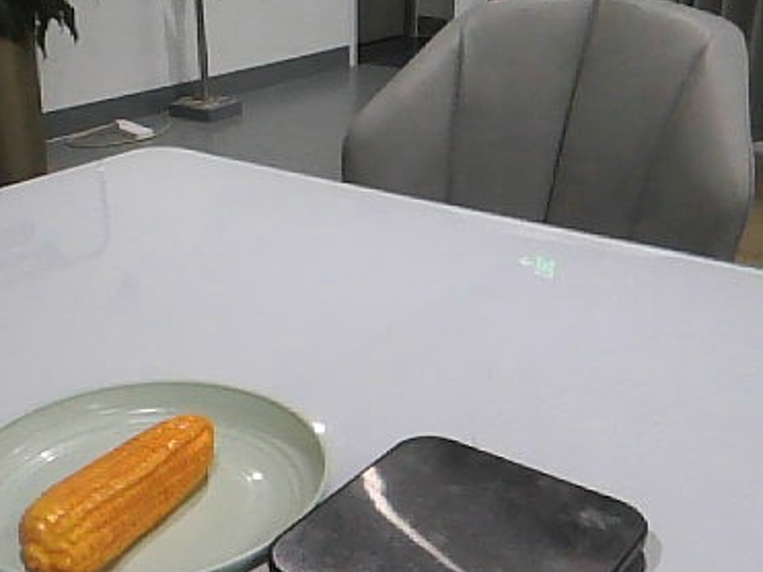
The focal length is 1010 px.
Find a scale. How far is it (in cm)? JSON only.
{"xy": [471, 533], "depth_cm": 46.6}
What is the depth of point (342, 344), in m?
0.735
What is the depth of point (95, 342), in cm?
73.8
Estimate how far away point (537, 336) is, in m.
0.742
